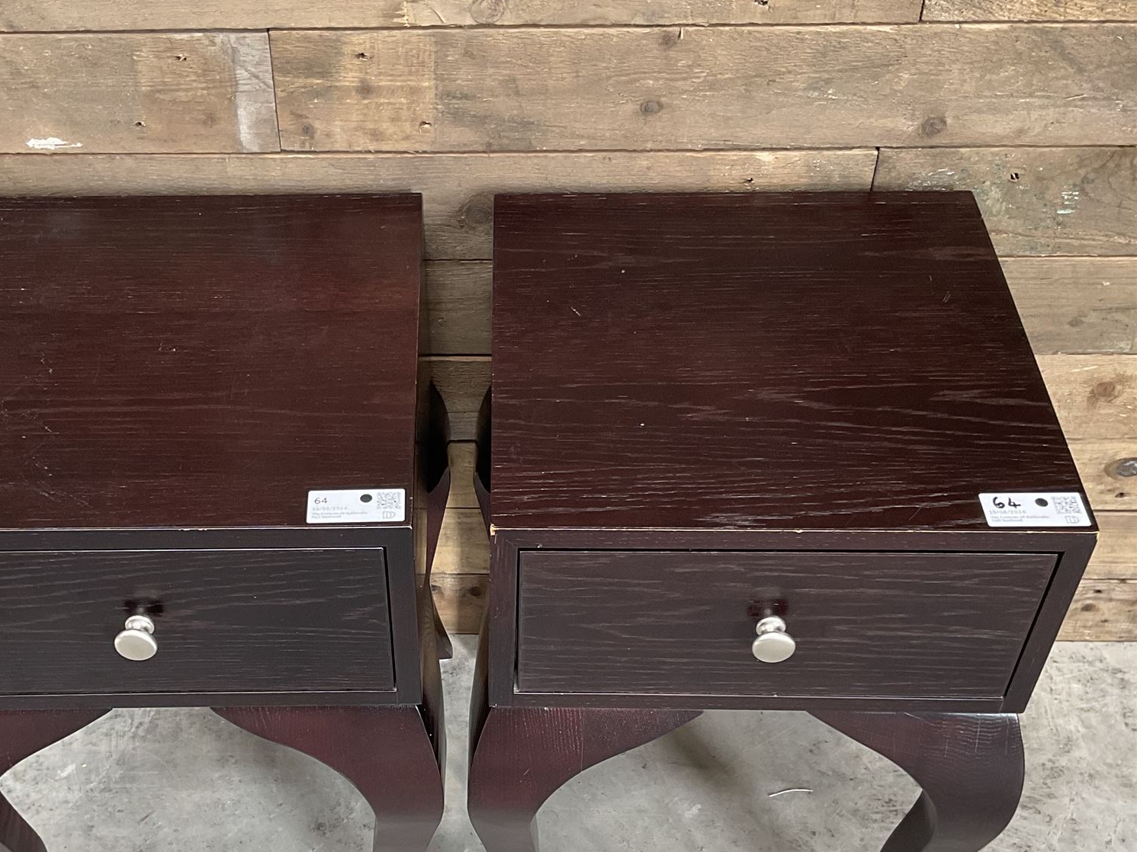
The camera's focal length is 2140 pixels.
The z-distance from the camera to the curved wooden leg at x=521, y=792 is 1.62 m.
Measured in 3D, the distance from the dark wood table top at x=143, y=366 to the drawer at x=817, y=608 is 0.52 m.
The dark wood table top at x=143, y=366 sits 1.57 m from the camera.
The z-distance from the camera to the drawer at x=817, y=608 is 1.48 m.
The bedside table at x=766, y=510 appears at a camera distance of 1.44 m.
